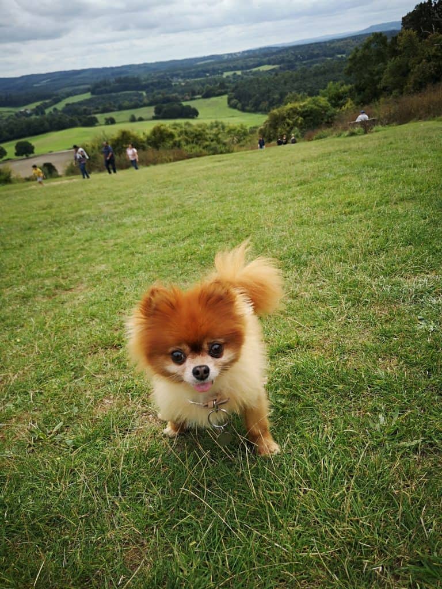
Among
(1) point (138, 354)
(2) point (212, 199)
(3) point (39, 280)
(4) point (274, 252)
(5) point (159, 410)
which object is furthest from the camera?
(2) point (212, 199)

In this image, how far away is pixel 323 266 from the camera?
4.38 metres

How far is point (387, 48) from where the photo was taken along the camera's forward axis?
43.2 meters

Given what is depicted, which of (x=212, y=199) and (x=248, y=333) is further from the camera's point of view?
(x=212, y=199)

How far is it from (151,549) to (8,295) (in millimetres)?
5447

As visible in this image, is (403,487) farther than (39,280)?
No

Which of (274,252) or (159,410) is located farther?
(274,252)

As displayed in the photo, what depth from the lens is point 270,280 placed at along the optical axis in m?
2.75

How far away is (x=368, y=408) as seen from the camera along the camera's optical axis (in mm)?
2402

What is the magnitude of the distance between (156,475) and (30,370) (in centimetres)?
226

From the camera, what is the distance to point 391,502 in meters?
1.81

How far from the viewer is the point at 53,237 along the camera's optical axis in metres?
9.59

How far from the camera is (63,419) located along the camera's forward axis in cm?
298

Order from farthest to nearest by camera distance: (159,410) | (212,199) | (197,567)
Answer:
(212,199) > (159,410) > (197,567)

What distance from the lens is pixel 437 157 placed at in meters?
7.73

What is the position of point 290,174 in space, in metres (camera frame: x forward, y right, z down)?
(10.38, 2.14, -3.70)

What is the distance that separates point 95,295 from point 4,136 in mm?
87089

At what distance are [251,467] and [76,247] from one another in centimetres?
739

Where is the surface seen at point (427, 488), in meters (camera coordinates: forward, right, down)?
(1.81, 1.11, 1.05)

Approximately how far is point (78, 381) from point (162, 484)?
1636mm

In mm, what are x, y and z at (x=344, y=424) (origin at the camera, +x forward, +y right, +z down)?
(2316, 850, 893)

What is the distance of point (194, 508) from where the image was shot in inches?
79.8

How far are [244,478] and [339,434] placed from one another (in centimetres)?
69
